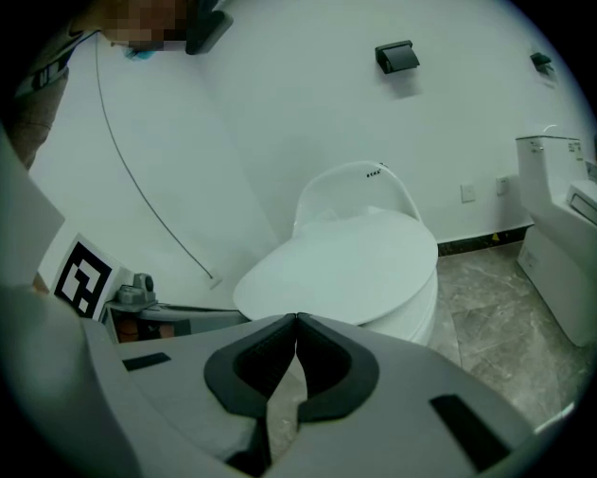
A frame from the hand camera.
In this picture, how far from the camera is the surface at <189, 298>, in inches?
about 23.5in
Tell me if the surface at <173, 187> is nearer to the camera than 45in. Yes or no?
yes
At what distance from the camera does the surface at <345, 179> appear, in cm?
about 47.4cm
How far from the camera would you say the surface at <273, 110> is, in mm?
about 697mm
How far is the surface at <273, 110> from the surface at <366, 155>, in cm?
about 61.9cm
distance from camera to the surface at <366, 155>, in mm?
about 622mm
